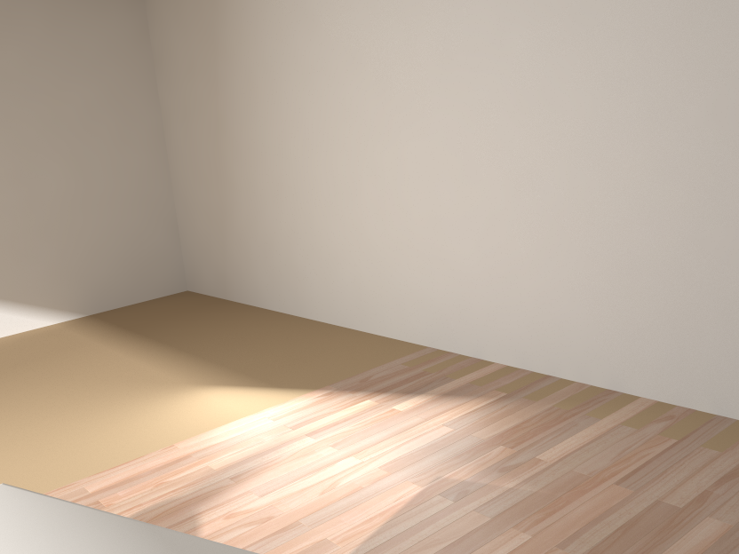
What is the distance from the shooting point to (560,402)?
3456mm

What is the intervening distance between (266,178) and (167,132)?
5.32ft

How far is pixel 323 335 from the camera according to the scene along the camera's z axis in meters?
5.01

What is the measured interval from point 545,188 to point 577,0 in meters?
0.85

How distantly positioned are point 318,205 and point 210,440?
1931 mm

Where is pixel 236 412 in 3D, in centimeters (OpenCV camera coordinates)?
(-63, 64, 388)

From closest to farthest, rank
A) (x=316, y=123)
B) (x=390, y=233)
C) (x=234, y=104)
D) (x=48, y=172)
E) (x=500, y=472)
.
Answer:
1. (x=500, y=472)
2. (x=390, y=233)
3. (x=316, y=123)
4. (x=234, y=104)
5. (x=48, y=172)

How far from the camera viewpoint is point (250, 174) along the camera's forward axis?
224 inches

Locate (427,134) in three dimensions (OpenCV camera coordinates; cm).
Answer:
(31, -75, 408)

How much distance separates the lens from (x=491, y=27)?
11.7 feet

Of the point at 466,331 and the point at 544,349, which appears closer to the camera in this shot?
the point at 544,349

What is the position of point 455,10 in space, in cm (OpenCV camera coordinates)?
(42, -131, 371)

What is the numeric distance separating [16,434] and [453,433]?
7.15 ft

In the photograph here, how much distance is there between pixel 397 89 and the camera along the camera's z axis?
13.7ft

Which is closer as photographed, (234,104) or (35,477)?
(35,477)

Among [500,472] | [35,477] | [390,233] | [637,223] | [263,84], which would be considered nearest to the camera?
[500,472]

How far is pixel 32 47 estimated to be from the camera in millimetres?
6000

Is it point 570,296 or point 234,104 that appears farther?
point 234,104

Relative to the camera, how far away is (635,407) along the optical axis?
10.8ft

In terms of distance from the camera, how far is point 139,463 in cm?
343

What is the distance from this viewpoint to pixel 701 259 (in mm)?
3007

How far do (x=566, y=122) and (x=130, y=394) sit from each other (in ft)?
8.87

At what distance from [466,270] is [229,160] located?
99.5 inches
